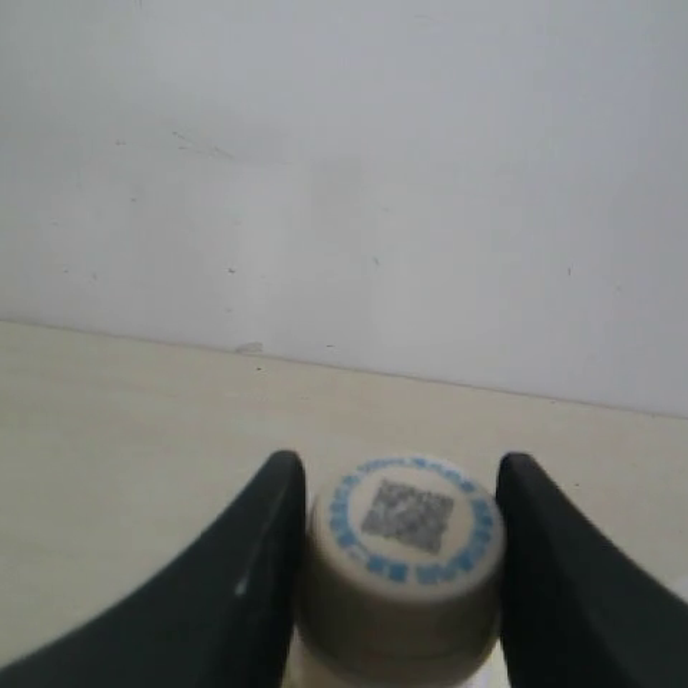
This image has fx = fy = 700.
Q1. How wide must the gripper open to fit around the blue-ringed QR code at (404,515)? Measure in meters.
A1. around 0.011 m

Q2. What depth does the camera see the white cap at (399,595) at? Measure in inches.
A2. around 3.6 in

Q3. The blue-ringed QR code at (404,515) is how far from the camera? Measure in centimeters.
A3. around 10.3 cm

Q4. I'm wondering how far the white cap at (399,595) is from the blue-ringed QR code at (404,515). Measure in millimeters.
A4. around 13 mm

